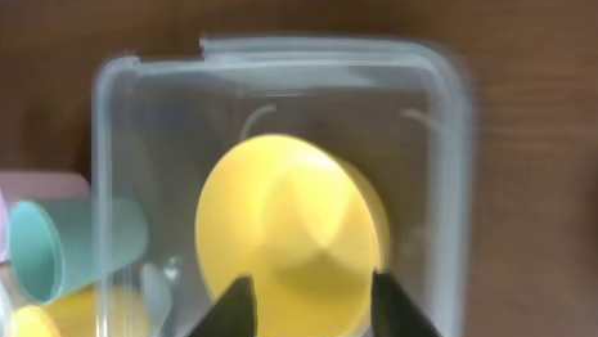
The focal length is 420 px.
Q: What's the camera's distance to point (430, 157) (centimetres)? Digits only.
A: 23.2
Q: Point (135, 21) further away than point (269, 50)?
A: yes
Q: Tell which is farther away: point (270, 13) or point (376, 17).
A: point (270, 13)
Q: What depth would a depth sensor at the camera report for point (363, 40) (centimetres)? Digits only.
A: 24.6
Q: What's the distance from my viewpoint to point (392, 22) (centimetres)? Digits only.
A: 23.5
Q: Determine the distance from point (135, 21) to point (430, 157). Answer in centimetres. Digits only.
A: 27.3
